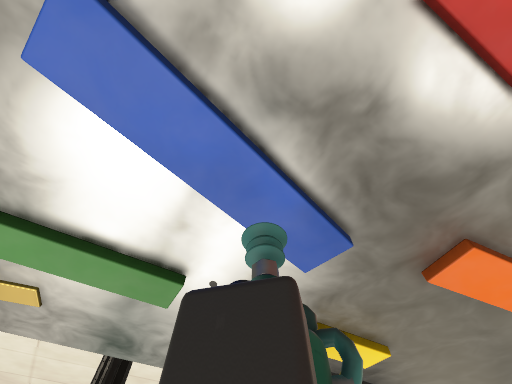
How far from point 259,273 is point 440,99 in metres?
0.176

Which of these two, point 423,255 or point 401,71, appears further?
point 423,255

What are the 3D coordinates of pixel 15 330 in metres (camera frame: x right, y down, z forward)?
(-0.348, 0.200, 0.355)

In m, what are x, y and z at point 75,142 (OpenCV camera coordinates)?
(-0.141, -0.039, 0.192)

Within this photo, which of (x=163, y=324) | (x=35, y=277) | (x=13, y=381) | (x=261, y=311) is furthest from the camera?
(x=13, y=381)

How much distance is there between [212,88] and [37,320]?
406 mm

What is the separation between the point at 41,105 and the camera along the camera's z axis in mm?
176

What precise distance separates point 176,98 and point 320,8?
10.2 cm

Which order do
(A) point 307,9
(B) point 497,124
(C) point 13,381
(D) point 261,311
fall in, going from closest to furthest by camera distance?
1. (D) point 261,311
2. (A) point 307,9
3. (B) point 497,124
4. (C) point 13,381

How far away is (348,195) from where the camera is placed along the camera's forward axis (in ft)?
0.721

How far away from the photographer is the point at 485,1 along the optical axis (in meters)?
0.131

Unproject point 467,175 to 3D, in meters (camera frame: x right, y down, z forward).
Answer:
(0.179, -0.014, 0.208)

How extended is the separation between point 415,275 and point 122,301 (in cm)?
35.8

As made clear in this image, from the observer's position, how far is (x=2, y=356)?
7.561 feet

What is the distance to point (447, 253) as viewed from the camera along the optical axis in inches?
10.17

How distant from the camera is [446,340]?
0.368 meters

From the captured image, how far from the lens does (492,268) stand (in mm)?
254

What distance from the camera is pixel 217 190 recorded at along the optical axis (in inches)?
7.88

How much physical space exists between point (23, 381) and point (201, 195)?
157.46 inches

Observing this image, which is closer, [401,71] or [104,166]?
[401,71]

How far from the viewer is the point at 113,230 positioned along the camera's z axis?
244 millimetres

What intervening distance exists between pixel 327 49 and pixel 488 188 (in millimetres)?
190
